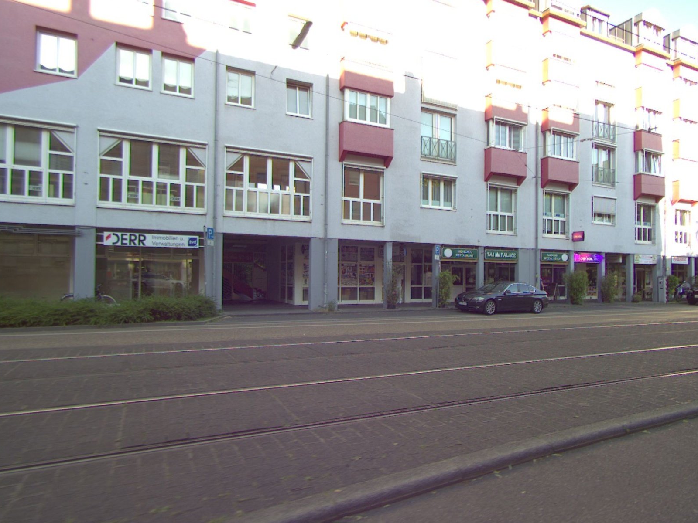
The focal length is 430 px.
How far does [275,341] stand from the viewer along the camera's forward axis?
908 centimetres

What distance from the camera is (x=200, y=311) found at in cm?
1467

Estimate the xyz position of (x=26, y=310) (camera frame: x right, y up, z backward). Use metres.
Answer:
(-9.62, -1.42, -12.75)

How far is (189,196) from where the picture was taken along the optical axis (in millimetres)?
16381

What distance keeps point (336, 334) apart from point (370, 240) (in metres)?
12.7

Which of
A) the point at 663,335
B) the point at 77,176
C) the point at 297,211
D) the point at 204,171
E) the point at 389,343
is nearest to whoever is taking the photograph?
the point at 389,343

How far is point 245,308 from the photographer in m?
18.8

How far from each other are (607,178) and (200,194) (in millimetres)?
24928

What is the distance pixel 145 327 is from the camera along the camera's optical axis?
525 inches

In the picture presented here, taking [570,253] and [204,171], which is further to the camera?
[570,253]

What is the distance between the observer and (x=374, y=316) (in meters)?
17.1

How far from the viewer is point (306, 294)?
1859 cm

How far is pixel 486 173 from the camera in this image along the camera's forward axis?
22.5 meters

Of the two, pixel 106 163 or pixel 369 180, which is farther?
pixel 369 180

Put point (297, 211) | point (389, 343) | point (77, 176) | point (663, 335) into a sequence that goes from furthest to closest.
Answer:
1. point (297, 211)
2. point (77, 176)
3. point (663, 335)
4. point (389, 343)

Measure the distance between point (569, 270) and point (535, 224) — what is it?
345 cm

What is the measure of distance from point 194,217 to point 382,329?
904cm

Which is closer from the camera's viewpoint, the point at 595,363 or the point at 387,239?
the point at 595,363

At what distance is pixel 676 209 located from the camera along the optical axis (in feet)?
105

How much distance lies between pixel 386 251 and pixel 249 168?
7530mm

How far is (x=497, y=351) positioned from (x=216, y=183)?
42.1ft

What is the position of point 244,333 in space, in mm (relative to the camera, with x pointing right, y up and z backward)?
(-2799, -1840, -11441)

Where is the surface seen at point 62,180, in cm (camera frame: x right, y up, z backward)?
(-1000, 272, -1495)
